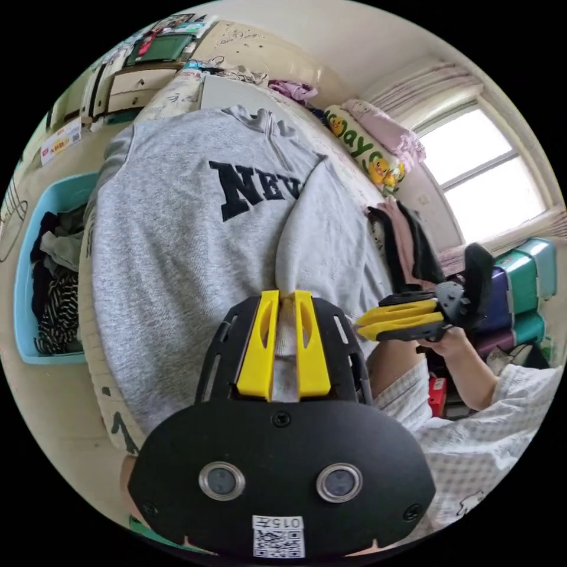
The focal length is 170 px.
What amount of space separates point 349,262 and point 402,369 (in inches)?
16.13

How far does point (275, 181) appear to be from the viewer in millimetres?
331

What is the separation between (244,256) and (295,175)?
0.322 m

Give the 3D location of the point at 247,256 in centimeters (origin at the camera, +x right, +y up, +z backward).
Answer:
(-5.3, 4.8, -23.1)

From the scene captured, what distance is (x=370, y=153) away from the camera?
42.32 inches

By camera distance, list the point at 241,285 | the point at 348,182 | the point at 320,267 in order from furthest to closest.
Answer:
the point at 348,182
the point at 320,267
the point at 241,285

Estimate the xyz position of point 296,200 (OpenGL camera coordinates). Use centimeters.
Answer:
(2.6, 20.4, -34.9)

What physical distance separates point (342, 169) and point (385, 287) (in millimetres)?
722

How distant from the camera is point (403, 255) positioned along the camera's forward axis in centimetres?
63.8

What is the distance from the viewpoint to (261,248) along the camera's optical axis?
0.250 metres

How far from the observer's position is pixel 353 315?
326 millimetres

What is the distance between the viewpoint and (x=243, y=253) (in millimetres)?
229

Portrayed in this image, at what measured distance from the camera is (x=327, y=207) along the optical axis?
42.3 cm

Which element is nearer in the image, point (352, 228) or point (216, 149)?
point (216, 149)

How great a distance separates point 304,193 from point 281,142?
0.854 ft

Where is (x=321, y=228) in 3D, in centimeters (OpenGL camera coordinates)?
(8.3, 13.8, -35.4)

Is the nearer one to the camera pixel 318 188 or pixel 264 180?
pixel 264 180

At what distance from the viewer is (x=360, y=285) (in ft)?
1.252

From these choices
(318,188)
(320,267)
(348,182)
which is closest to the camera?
(320,267)

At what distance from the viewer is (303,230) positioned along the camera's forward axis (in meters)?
0.294

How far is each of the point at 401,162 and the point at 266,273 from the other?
181.0 cm

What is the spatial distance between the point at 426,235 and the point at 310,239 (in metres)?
0.747

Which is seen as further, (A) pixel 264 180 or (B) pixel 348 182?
(B) pixel 348 182
